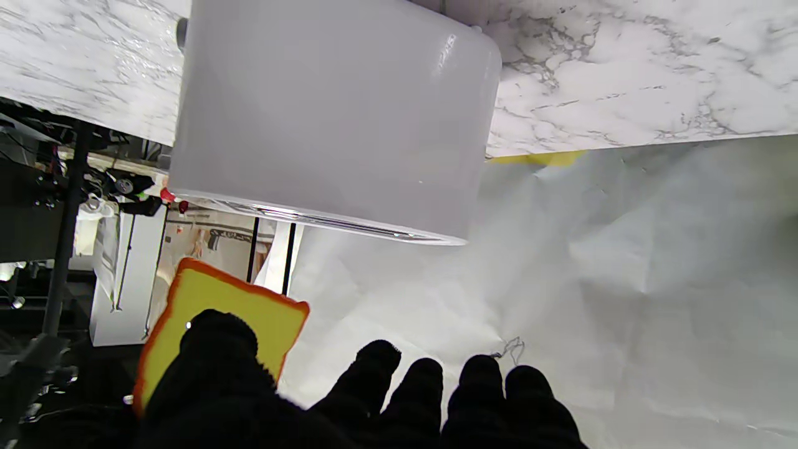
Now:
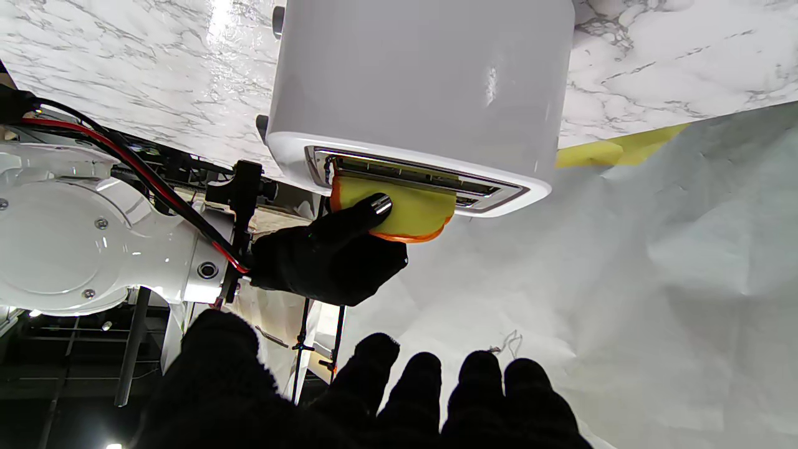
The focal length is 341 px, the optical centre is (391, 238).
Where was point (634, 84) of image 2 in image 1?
[560, 115]
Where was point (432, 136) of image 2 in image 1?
[349, 196]
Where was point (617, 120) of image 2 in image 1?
[545, 140]
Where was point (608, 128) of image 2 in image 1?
[538, 145]
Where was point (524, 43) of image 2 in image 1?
[448, 96]
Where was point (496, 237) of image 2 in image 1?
hidden
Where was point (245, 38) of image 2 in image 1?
[152, 30]
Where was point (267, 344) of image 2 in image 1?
hidden
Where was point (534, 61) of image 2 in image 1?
[457, 115]
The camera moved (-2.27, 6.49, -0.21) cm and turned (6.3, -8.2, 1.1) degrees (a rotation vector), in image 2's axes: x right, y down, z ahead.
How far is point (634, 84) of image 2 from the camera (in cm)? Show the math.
In image 1: (560, 115)
Lens distortion: small
Without the rotation = (560, 115) rotated by (-6.3, 8.2, -1.1) degrees = (616, 144)
Parallax in y = 144 - 84 = 60 px
Pixels from centre = 144 - 238 = -94 px
Depth = (focal length * move down - pixels from centre * move ahead) / parallax = (341 * 6.49 - (-94) * (-0.21)) / 60 = (2213.09 - 19.74) / 60 = 2193.35 / 60 = 36.6 cm
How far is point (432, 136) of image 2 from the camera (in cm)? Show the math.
In image 1: (349, 196)
Lens distortion: small
Without the rotation = (349, 196) rotated by (-6.3, 8.2, -1.1) degrees = (398, 234)
Parallax in y = 234 - 136 = 98 px
Pixels from centre = 234 - 238 = -4 px
Depth = (focal length * move down - pixels from centre * move ahead) / parallax = (341 * 6.49 - (-4) * (-0.21)) / 98 = (2213.09 - 0.84) / 98 = 2212.25 / 98 = 22.6 cm
